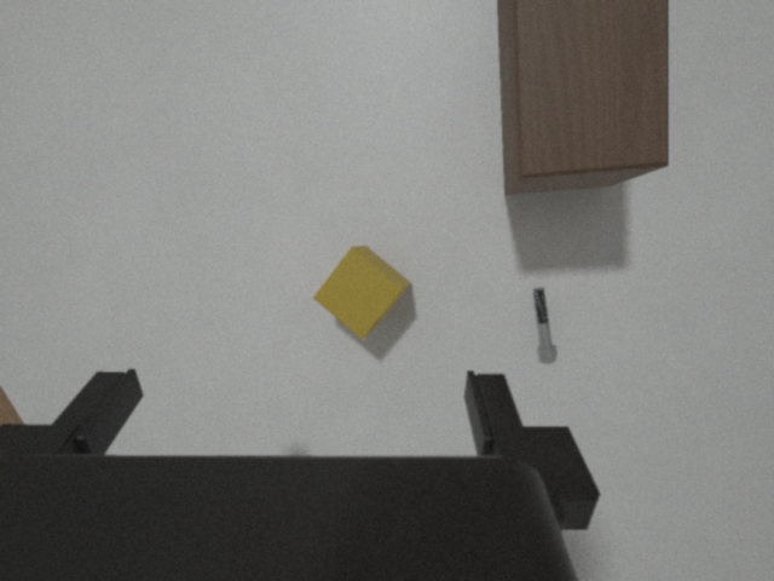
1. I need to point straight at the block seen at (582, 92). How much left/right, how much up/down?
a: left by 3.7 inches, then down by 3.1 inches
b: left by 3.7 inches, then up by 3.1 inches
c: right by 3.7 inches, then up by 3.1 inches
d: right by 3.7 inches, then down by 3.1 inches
c
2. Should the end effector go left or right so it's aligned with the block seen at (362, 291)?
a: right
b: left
a
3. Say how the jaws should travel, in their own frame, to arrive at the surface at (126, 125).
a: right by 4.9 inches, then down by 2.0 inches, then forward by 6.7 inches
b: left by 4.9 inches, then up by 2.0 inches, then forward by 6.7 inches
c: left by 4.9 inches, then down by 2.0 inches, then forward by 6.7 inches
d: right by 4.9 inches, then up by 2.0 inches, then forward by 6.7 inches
b
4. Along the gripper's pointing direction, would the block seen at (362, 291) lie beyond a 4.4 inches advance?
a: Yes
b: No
b
